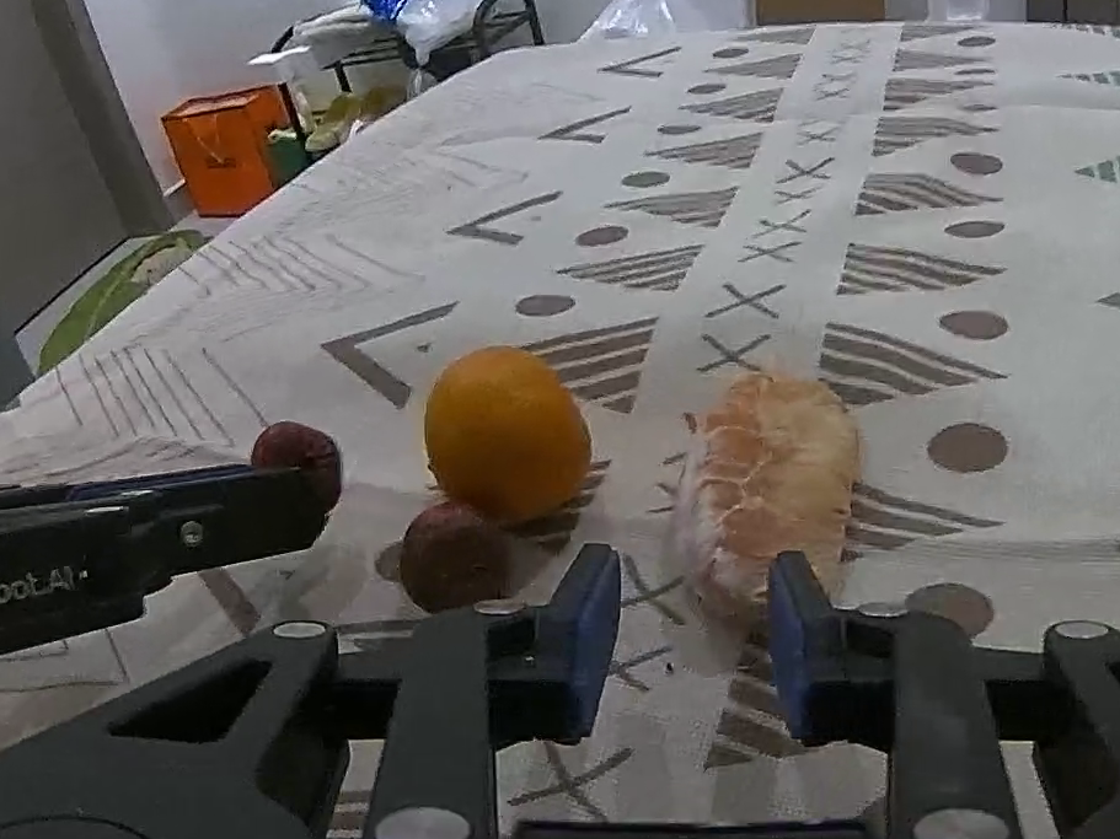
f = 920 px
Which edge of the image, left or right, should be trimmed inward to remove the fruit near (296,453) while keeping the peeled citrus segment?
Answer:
left
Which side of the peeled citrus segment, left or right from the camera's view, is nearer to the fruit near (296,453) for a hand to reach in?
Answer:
left
